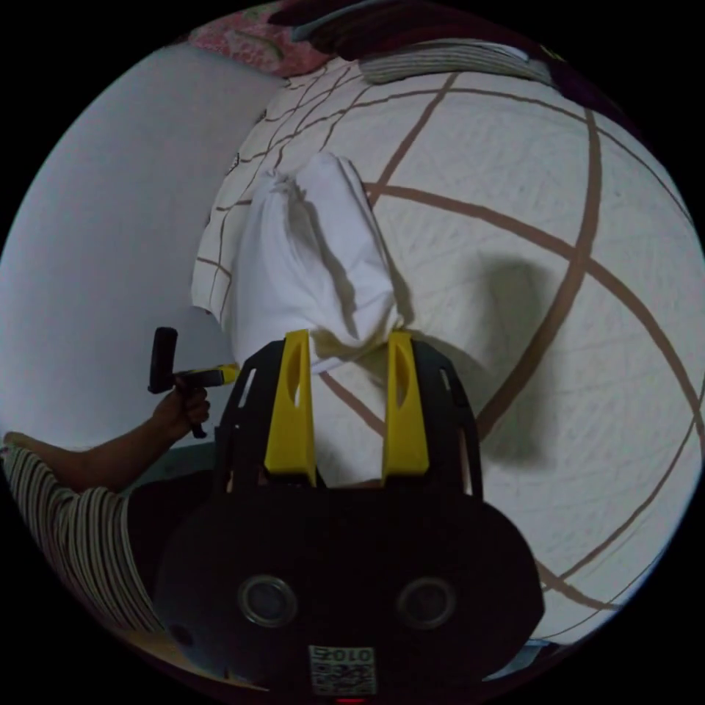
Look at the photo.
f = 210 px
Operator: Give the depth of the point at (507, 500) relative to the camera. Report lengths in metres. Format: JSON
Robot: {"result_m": 0.137}
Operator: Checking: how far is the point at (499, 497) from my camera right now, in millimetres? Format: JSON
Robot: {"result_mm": 143}
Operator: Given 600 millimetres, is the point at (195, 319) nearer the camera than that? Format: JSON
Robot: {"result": false}
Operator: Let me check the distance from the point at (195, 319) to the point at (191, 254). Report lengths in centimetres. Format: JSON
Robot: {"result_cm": 36.5}
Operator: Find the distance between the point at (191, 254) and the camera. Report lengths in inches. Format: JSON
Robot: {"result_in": 30.7}
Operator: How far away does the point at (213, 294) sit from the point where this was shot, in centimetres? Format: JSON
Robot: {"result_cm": 72.1}
